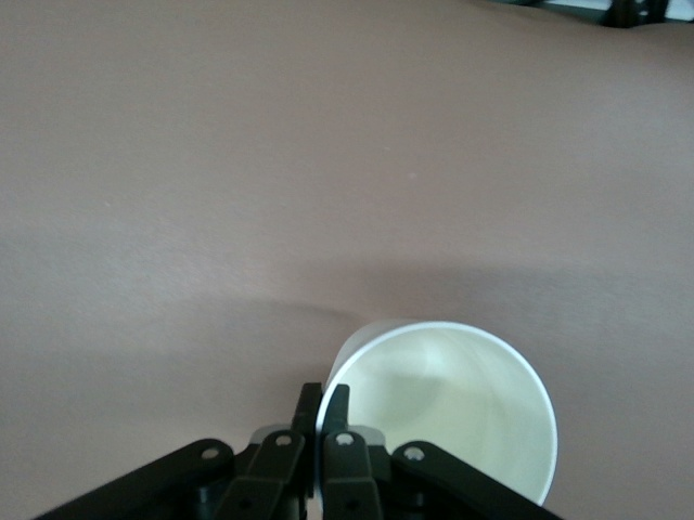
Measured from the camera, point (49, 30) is 24.2 centimeters away.
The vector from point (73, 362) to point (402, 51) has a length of 26.3 centimeters.
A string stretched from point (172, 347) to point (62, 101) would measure 15.5 centimeters.
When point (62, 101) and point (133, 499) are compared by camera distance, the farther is point (62, 101).
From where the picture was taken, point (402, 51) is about 25.5 centimeters away.
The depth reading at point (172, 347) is 23.6 centimeters.
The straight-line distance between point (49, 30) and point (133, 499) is 27.0 centimeters.
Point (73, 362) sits 23.2 centimeters from the camera.
